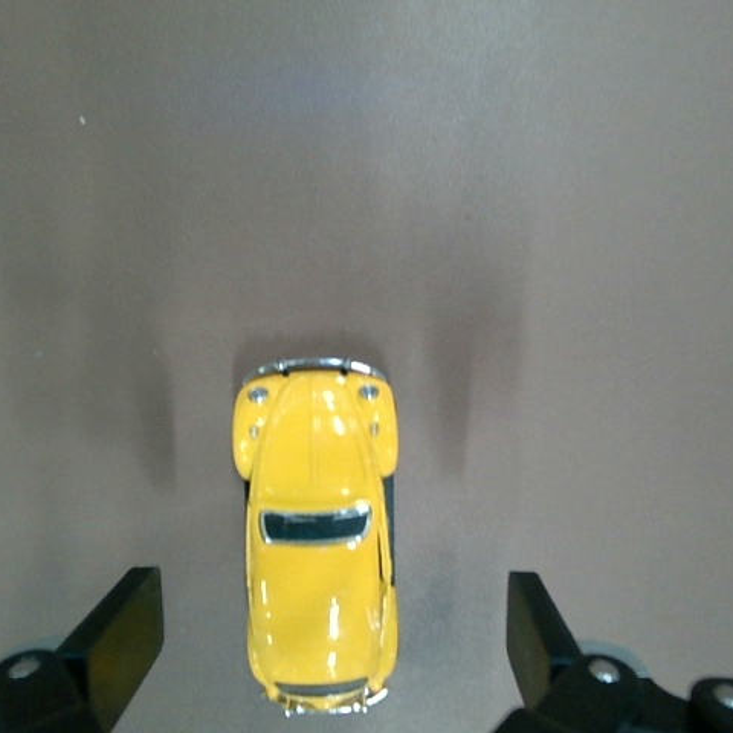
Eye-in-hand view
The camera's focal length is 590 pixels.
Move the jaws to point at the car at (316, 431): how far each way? Needs 0.6 cm left and 4.2 cm up to point at the car at (316, 431).
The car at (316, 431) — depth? Around 16.3 cm.
